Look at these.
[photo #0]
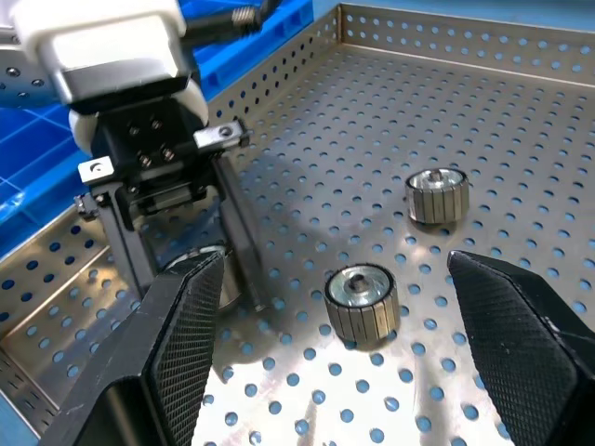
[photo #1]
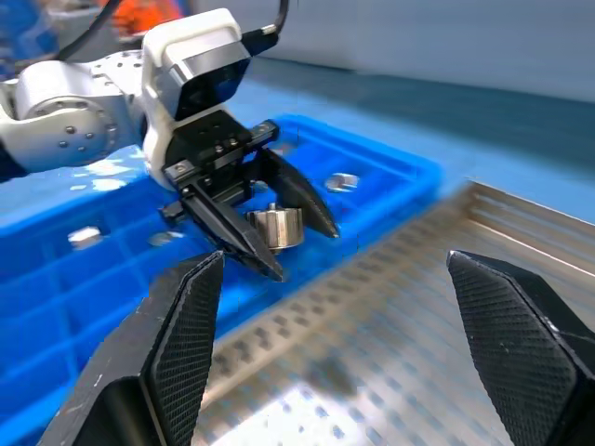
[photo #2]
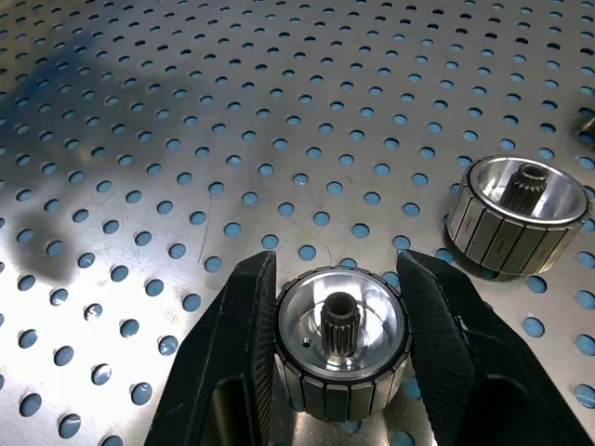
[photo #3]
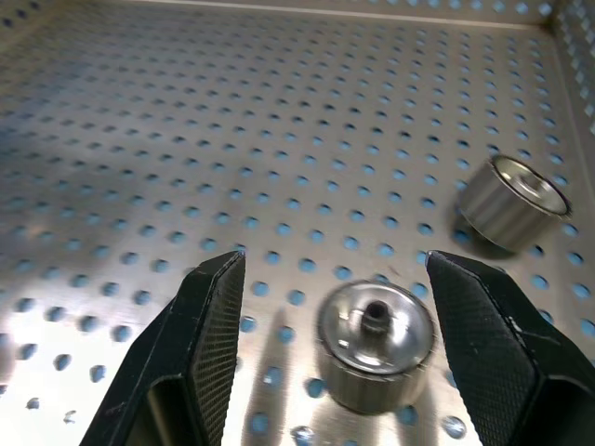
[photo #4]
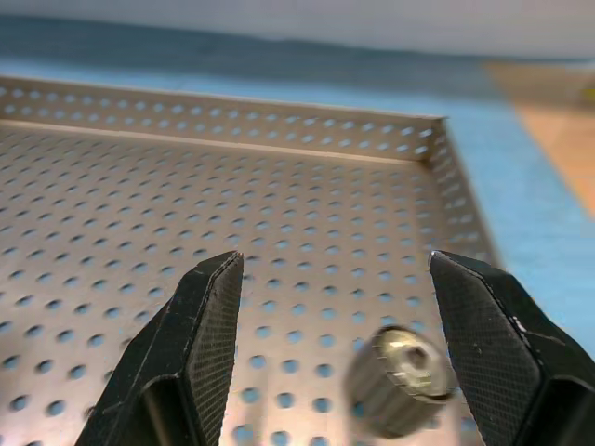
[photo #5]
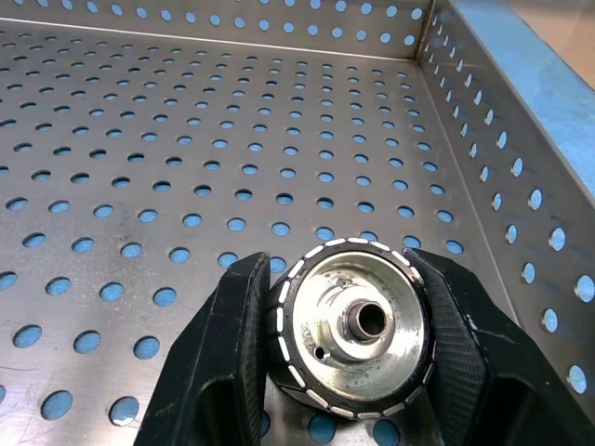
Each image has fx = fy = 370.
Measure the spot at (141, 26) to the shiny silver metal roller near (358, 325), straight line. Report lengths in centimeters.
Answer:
25.3cm.
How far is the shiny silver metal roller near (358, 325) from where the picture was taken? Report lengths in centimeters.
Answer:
7.9cm.
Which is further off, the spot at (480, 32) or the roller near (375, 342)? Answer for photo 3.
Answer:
The spot at (480, 32).
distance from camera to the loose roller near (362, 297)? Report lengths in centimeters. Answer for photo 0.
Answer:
18.6cm.
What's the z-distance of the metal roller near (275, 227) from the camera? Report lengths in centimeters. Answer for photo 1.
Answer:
20.6cm.
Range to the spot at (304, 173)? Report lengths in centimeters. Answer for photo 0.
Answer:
29.7cm.
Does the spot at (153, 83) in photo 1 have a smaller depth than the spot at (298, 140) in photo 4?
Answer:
Yes.
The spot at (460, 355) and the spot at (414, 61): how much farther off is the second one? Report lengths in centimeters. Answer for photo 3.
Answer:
18.3cm.
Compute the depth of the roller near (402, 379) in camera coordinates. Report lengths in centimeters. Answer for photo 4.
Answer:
13.4cm.
